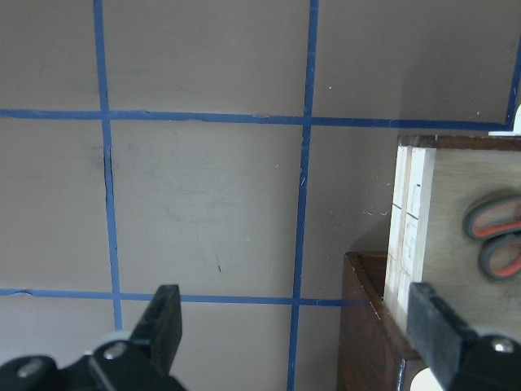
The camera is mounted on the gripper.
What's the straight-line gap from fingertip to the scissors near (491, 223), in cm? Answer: 26.6
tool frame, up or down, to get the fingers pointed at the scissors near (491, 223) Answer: down
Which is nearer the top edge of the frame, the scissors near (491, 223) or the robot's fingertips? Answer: the scissors near (491, 223)
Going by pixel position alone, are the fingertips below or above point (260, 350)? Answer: above
